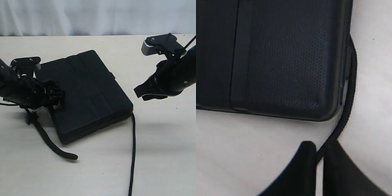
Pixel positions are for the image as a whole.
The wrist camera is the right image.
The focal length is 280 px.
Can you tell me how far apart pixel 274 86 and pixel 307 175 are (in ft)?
0.372

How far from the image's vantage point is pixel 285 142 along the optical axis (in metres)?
0.249

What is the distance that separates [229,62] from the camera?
0.202m

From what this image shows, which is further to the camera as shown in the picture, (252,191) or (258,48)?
(252,191)

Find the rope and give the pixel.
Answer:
(352, 86)

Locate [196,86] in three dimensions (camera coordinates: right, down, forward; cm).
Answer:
(-7.1, -0.8, 20.8)

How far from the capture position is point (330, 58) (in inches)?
7.32

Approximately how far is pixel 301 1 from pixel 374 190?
14.8 cm

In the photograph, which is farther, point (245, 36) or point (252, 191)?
point (252, 191)

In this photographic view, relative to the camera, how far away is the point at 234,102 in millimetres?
200

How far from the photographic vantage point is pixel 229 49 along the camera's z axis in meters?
0.203

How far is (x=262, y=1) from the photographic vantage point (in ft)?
0.651

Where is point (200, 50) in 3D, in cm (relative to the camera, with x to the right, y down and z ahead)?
(-6.8, -3.5, 20.9)

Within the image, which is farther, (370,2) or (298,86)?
(370,2)

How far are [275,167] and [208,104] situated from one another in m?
0.085

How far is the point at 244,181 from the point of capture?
0.839ft

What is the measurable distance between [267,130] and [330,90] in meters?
0.090

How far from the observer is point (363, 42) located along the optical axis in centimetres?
23.8
